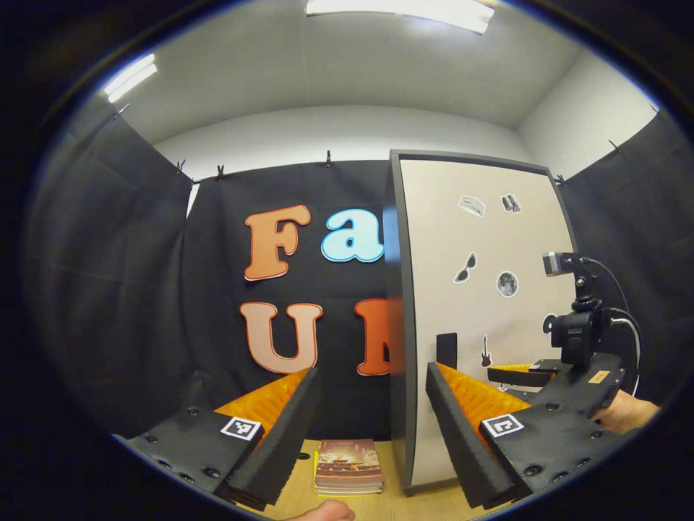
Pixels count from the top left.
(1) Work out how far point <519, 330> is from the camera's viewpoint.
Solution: Around 27.1 centimetres.
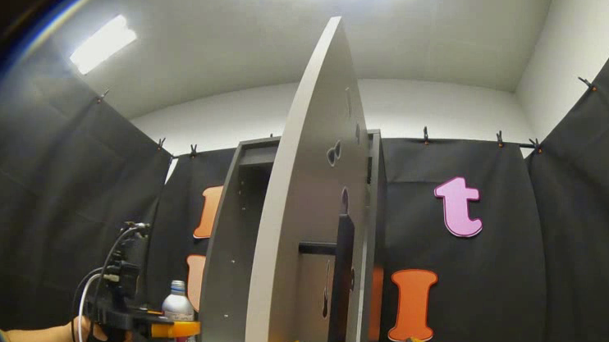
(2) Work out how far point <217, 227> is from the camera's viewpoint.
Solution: Around 56.1 centimetres.
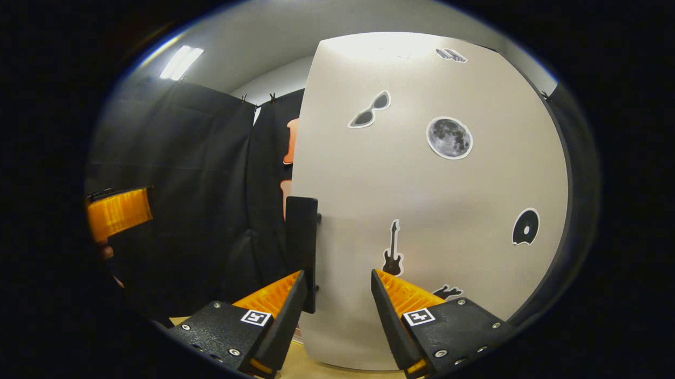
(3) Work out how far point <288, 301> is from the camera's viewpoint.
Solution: Around 8.4 centimetres.
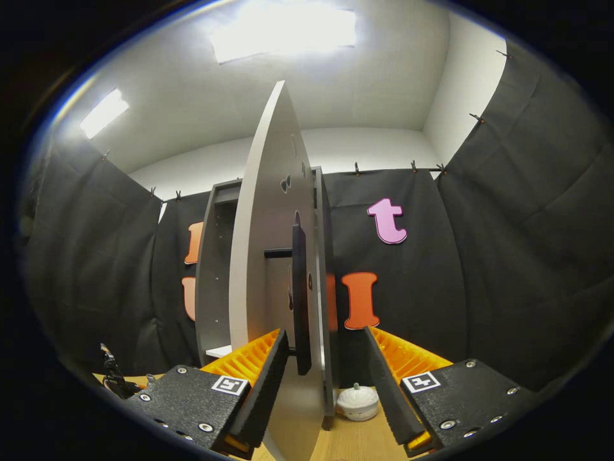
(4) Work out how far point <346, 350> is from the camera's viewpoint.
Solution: Around 64.0 centimetres.
